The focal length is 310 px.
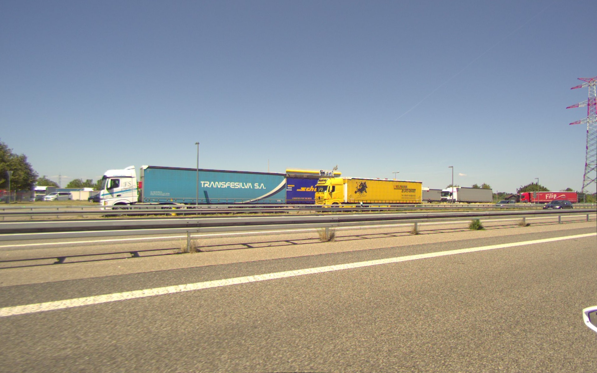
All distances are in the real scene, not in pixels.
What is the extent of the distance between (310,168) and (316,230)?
39281 mm

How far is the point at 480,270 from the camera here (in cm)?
587

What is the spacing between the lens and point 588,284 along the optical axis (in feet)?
16.6

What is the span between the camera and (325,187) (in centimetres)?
3492

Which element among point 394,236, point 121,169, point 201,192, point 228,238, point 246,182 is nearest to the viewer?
point 228,238

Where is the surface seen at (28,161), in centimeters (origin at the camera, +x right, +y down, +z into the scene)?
(-4569, -443, 5132)

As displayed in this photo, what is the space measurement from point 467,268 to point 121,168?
2621 cm

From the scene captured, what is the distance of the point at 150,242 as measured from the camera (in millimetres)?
8035

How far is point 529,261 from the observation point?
6.61 m

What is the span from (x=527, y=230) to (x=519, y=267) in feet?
25.0

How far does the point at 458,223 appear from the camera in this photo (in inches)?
578

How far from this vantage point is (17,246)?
750cm

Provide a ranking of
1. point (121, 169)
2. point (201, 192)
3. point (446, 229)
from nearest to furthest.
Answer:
point (446, 229) < point (121, 169) < point (201, 192)

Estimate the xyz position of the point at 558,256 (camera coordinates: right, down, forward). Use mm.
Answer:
(6123, 1551, 7278)

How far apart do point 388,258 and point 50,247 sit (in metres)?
7.88

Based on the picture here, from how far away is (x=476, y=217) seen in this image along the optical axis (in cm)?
1318

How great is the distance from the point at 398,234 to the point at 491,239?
109 inches

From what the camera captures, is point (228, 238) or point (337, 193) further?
point (337, 193)

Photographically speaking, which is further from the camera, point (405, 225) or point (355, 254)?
point (405, 225)

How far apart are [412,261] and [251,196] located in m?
25.4

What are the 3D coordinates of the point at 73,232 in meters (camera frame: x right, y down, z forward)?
(-4.30, 0.80, 5.79)

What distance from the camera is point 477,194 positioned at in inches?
2940

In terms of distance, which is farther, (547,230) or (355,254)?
(547,230)
